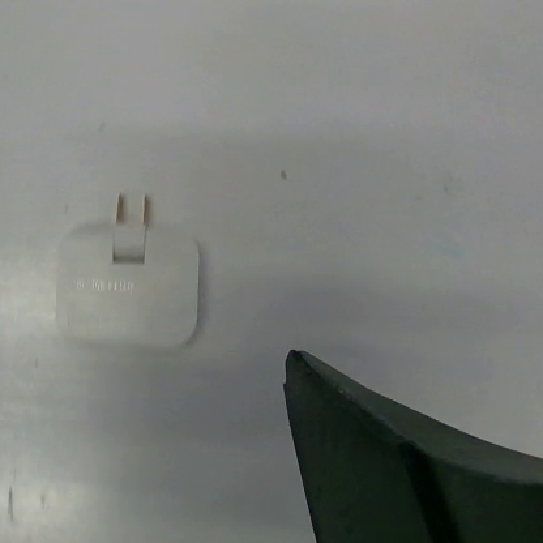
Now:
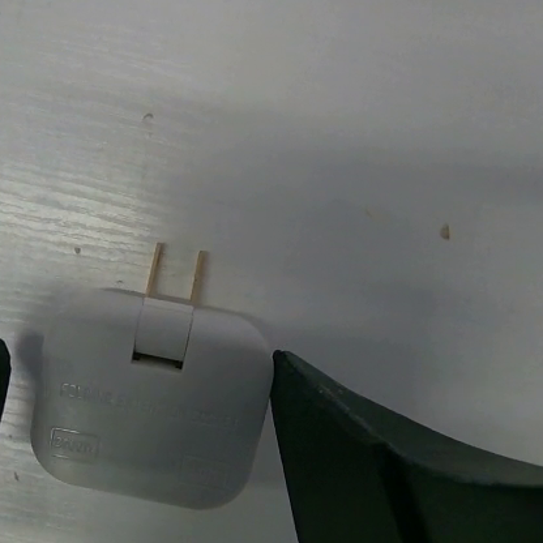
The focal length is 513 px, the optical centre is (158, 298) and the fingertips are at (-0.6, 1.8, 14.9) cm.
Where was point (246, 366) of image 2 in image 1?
[182, 257]
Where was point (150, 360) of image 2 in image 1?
[124, 260]
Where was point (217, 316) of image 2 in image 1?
[161, 231]
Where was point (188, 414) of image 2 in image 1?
[151, 290]
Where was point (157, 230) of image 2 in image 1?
[117, 187]
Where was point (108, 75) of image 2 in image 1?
[75, 105]
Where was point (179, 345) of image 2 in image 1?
[140, 249]
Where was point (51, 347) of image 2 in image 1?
[61, 259]
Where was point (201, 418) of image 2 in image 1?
[160, 291]
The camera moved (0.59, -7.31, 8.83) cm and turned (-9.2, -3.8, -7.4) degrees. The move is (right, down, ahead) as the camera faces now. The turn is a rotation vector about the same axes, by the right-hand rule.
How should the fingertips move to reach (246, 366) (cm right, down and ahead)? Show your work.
Match in image 1: (182, 257)
Lens distortion: small
Without the rotation = (182, 257) rotated by (9.2, 3.8, 7.4) degrees = (228, 178)
Parallax in y = 178 - 366 = -188 px
Pixels from centre = 178 - 298 = -120 px
Depth = (focal length * move down - pixels from centre * move ahead) / parallax = (513 * (-7.31) - (-120) * 8.83) / (-188) = (-3750.03 - (-1059.6)) / (-188) = -2690.43 / (-188) = 14.3 cm
Right of the camera = (x - centre x) * depth / focal length = (246 - 158) * 14.3 / 513 = 2.5 cm
Down from the camera = (y - centre y) * depth / focal length = (366 - 298) * 14.3 / 513 = 1.9 cm
From the fingertips = (right, down, depth) - fingertips = (2.5, 1.9, 14.3) - (-0.6, 1.8, 14.9) = (3.1, 0.1, -0.6) cm
Between the fingers? maybe
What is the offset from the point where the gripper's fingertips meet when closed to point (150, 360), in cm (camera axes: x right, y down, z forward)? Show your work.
Match in image 1: (124, 260)
Lens distortion: small
Without the rotation = (124, 260) rotated by (9.2, 3.8, 7.4) degrees = (168, 174)
Parallax in y = 174 - 360 = -186 px
Pixels from centre = 174 - 298 = -124 px
Depth = (focal length * move down - pixels from centre * move ahead) / parallax = (513 * (-7.31) - (-124) * 8.83) / (-186) = (-3750.03 - (-1094.92)) / (-186) = -2655.11 / (-186) = 14.3 cm
Right of the camera = (x - centre x) * depth / focal length = (150 - 158) * 14.3 / 513 = -0.2 cm
Down from the camera = (y - centre y) * depth / focal length = (360 - 298) * 14.3 / 513 = 1.7 cm
From the fingertips = (right, down, depth) - fingertips = (-0.2, 1.7, 14.3) - (-0.6, 1.8, 14.9) = (0.4, -0.1, -0.6) cm
Between the fingers? yes
